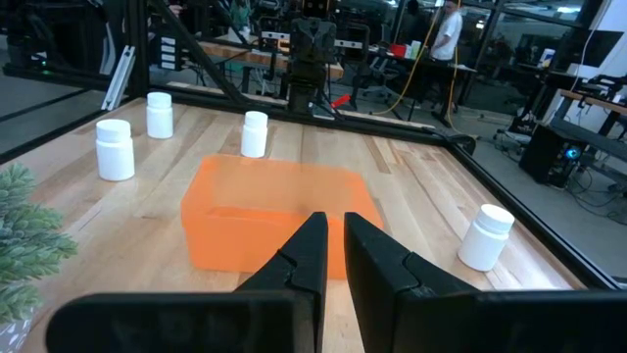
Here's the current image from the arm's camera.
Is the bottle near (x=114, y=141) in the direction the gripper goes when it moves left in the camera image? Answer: Yes.
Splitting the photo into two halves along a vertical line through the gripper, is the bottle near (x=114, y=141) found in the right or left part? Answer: Left.
